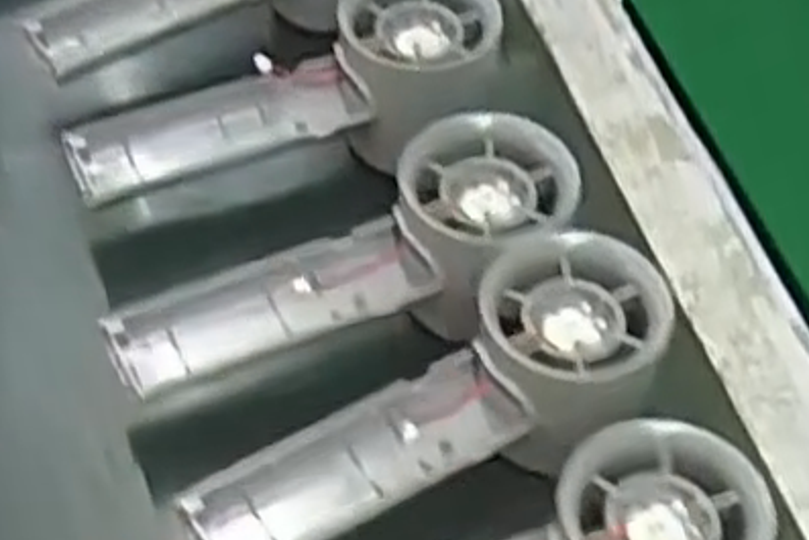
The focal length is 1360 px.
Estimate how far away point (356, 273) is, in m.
0.427
